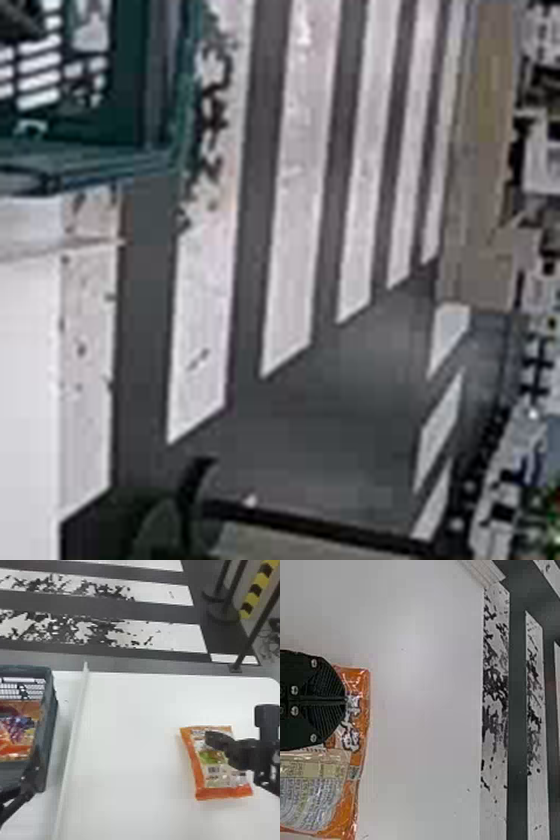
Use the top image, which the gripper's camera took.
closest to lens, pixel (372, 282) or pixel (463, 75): pixel (372, 282)
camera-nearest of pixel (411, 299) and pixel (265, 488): pixel (265, 488)
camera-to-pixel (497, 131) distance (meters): 6.94
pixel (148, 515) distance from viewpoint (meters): 2.62
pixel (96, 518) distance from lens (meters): 2.40
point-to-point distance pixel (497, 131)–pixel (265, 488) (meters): 4.19
